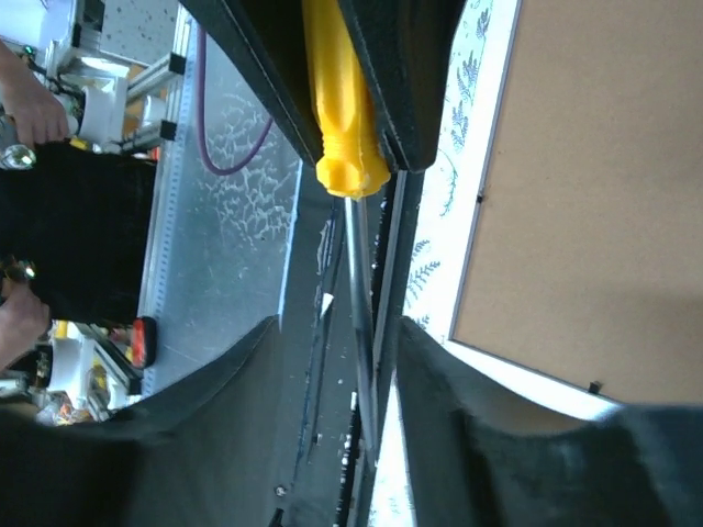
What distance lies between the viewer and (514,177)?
0.906 feet

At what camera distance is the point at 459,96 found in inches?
13.30

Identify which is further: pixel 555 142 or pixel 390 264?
pixel 390 264

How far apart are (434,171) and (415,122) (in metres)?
0.260

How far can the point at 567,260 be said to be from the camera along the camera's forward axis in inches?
9.80

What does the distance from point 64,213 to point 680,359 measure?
0.950 meters

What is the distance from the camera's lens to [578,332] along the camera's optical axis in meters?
0.241

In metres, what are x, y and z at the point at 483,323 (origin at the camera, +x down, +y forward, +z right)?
(0.035, 0.282, 0.078)

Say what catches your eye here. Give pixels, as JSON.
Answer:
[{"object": "shaft", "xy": [358, 296]}]

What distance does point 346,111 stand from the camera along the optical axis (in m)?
0.099

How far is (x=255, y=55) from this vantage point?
0.092 metres

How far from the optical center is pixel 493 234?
283mm

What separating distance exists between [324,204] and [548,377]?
25.5cm

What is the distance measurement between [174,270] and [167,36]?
5.613 feet

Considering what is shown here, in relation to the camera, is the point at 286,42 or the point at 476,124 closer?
the point at 286,42

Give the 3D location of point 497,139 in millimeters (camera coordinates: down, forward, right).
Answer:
(-74, 287, 87)

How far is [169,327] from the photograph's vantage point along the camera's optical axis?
711mm

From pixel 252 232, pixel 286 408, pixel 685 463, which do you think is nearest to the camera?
pixel 685 463
